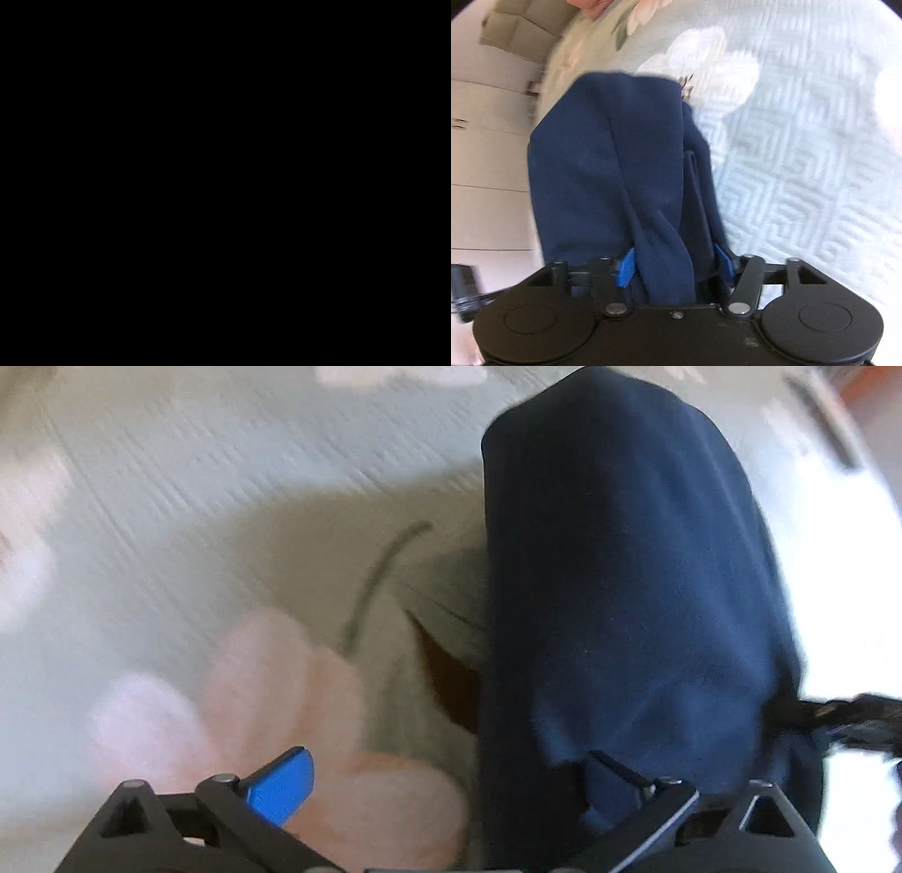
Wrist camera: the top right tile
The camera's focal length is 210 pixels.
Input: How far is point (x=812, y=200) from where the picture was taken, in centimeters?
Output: roughly 13.9 cm
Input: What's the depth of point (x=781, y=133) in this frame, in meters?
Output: roughly 0.157 m
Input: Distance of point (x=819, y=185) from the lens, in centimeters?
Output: roughly 13.5 cm
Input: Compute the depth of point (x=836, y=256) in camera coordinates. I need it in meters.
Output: roughly 0.121 m
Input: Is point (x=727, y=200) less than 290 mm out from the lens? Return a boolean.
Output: true
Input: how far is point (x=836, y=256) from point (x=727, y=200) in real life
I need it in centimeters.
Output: roughly 10.9 cm
